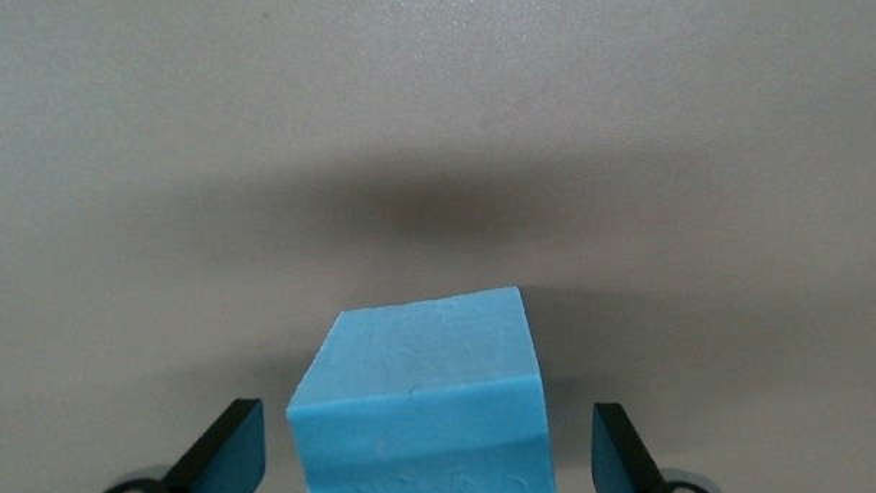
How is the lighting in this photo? The lighting is dim and uneven, with soft shadows on the surface.
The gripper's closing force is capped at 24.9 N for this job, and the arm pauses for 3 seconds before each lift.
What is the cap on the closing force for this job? The closing force is capped at 24.9 N.
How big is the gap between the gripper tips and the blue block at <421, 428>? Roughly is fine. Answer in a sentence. That's about 4 cm.
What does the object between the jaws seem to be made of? Foam or a similar soft material
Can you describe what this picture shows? A light blue block sits on a plain greyish-beige surface between the two dark-edged jaws of a gripper.
